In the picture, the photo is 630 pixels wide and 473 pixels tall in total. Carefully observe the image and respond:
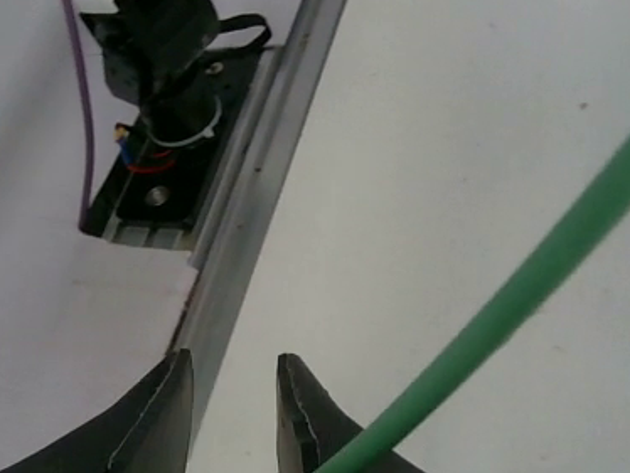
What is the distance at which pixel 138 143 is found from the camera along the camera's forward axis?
566mm

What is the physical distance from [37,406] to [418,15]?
1.487 ft

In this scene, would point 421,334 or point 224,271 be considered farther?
point 224,271

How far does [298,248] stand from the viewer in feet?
1.558

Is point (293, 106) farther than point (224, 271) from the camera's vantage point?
Yes

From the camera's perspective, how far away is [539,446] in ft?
1.177

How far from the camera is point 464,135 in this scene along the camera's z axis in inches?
20.04

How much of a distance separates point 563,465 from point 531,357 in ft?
0.214

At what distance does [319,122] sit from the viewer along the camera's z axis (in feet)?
1.808

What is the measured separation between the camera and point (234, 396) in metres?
0.413

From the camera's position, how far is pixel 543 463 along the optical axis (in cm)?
35.3

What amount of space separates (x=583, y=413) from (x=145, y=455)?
33.2 centimetres

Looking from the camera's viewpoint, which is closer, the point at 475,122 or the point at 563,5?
the point at 475,122

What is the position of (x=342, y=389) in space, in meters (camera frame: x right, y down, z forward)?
(0.017, 0.094, 0.401)

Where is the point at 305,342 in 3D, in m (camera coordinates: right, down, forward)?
(-0.006, 0.069, 0.427)

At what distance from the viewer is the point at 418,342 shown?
0.412m

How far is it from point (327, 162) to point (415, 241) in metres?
0.105
